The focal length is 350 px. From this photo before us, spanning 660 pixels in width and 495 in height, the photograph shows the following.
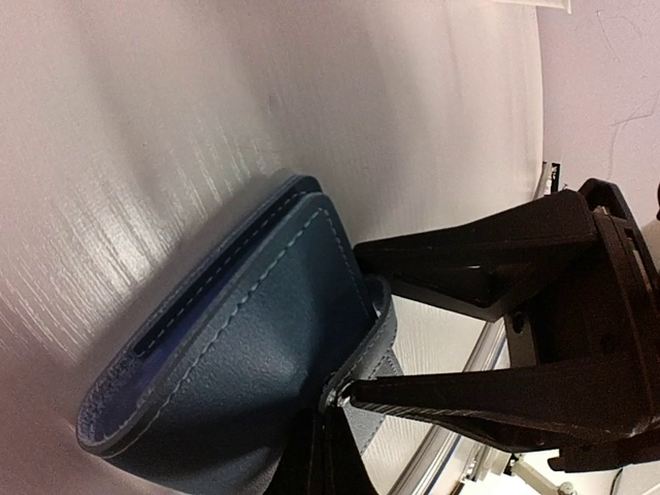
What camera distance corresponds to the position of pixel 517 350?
123 millimetres

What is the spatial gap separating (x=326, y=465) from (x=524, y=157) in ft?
1.376

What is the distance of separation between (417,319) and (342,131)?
0.375 ft

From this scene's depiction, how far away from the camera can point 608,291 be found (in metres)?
0.078

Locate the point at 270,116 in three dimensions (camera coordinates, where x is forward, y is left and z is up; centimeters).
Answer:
(8.0, 1.2, 3.0)

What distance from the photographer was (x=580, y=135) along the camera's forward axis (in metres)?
0.517

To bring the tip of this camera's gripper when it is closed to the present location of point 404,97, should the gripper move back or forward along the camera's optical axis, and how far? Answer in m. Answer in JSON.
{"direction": "forward", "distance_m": 0.032}

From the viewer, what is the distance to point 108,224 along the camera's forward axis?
0.185 ft

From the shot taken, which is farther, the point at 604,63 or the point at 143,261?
the point at 604,63

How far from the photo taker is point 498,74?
0.761ft

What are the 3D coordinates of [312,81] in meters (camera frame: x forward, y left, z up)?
(0.088, 0.002, 0.043)

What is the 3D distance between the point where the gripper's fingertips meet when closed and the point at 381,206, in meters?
0.076

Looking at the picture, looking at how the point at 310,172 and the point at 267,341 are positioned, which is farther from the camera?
the point at 310,172

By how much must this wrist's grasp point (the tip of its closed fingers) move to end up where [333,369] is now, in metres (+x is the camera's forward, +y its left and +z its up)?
(0.001, -0.004, 0.017)

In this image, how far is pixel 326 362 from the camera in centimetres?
9.1

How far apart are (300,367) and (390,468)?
0.193 meters

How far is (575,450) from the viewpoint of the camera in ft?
0.291

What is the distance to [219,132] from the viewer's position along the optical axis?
0.071m

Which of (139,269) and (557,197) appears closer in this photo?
(139,269)

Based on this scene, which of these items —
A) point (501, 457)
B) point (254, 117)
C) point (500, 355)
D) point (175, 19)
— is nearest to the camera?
point (175, 19)

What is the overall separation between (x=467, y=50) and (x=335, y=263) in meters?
0.168

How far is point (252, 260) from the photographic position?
68 mm

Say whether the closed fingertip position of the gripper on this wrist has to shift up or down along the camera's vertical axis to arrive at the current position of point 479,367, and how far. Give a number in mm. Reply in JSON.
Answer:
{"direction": "down", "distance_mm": 82}

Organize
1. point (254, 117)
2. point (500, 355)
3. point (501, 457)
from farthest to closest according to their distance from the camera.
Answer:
point (501, 457), point (500, 355), point (254, 117)

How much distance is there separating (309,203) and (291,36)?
0.145ft

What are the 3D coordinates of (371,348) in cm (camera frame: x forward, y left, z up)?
(10.1, -1.5, -3.2)

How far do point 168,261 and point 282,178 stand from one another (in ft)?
0.115
